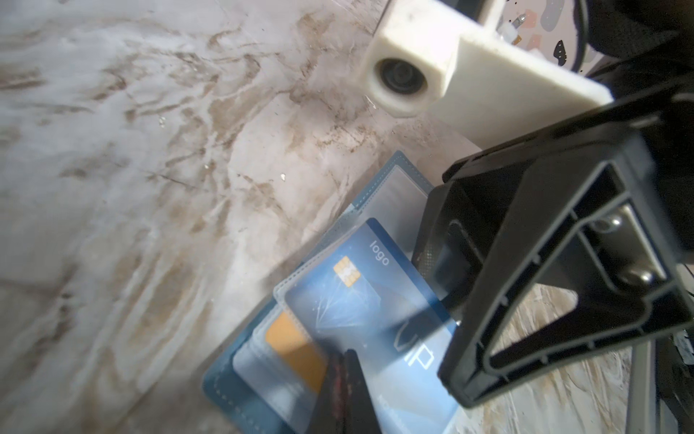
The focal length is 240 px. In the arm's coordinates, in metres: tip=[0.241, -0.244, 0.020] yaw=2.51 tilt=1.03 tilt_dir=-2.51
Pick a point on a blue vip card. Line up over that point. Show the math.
Blue vip card: pixel (360, 301)
Spot straight below the gripper: (331, 363)
Error right in the picture ≈ 0.004 m
Error up in the picture ≈ 0.022 m
Picture right, in the arm's axes = (cos(yaw), sin(yaw)) = (cos(2.51), sin(2.51)) = (-0.807, 0.590)
Picture up, in the arm's axes = (-sin(yaw), cos(yaw)) = (-0.590, -0.807)
Move = error right × picture right + error up × picture up = 0.004 × (-0.807, 0.590) + 0.022 × (-0.590, -0.807) = (-0.016, -0.015) m
Target = tip + move = (0.241, -0.244) + (-0.016, -0.015) = (0.225, -0.259) m
Distance to move = √((-0.016)² + (-0.015)²) = 0.022 m
Lined up before moving (within 0.02 m)? 0.022 ≥ 0.02, so no
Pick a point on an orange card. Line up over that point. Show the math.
Orange card: pixel (295, 348)
Spot straight below the gripper: (331, 363)
Error right in the picture ≈ -0.020 m
Error up in the picture ≈ 0.005 m
Picture right, in the arm's axes = (cos(yaw), sin(yaw)) = (cos(2.51), sin(2.51)) = (-0.807, 0.590)
Picture up, in the arm's axes = (-sin(yaw), cos(yaw)) = (-0.590, -0.807)
Move = error right × picture right + error up × picture up = -0.020 × (-0.807, 0.590) + 0.005 × (-0.590, -0.807) = (0.013, -0.016) m
Target = tip + move = (0.241, -0.244) + (0.013, -0.016) = (0.254, -0.260) m
Distance to move = √(0.013² + (-0.016)²) = 0.021 m
Lined up before moving (within 0.02 m)? 0.021 ≥ 0.02, so no
